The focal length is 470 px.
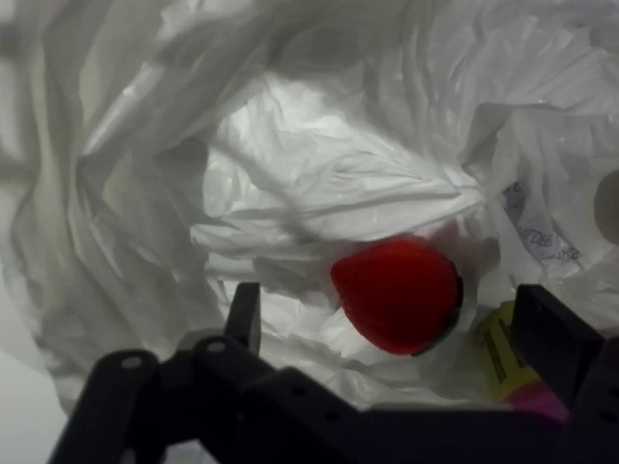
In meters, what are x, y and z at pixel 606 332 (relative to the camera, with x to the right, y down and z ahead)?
(0.125, 0.043, 0.202)

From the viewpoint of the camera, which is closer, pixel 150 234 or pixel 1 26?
pixel 1 26

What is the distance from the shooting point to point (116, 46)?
0.355 ft

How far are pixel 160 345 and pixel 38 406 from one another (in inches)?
6.20

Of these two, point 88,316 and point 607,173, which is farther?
point 607,173

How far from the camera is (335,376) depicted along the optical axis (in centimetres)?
22.4

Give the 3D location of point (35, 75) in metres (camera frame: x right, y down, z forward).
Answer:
(-0.055, -0.031, 0.094)

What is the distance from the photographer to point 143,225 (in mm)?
162

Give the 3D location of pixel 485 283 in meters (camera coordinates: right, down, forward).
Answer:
(0.073, 0.021, 0.198)

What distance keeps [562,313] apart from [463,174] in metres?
0.06

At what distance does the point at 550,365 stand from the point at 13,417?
290 mm

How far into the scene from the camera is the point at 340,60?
0.508 ft

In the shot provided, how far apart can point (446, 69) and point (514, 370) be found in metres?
0.11

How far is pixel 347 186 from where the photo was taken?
174 mm

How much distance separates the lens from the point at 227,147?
0.577 feet

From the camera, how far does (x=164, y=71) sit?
116mm

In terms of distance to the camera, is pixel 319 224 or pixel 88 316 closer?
pixel 88 316

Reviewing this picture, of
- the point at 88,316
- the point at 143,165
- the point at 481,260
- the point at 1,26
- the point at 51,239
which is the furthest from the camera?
the point at 481,260

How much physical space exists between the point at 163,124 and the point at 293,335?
0.378 ft

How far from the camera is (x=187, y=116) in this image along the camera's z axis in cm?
15.4

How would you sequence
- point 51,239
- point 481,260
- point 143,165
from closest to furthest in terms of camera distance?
point 51,239 < point 143,165 < point 481,260

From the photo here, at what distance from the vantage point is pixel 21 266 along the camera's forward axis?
0.11m

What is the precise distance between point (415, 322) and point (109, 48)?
13.6cm
